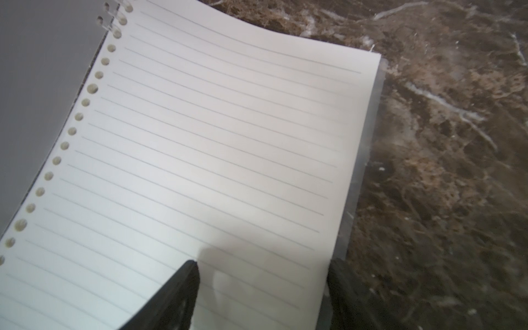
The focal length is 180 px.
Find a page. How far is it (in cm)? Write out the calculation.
Pixel: (198, 164)
Endpoints: (50, 152), (339, 222)
Size in the image = sqrt((339 - 50)^2 + (222 - 152)^2) = 297 px
Actual size ≈ 18.2 cm
Depth = focal length * actual size / size in the image = 180 * 18.2 / 297 = 11.0 cm
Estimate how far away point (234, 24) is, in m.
0.14
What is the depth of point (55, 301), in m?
0.10
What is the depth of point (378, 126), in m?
0.12
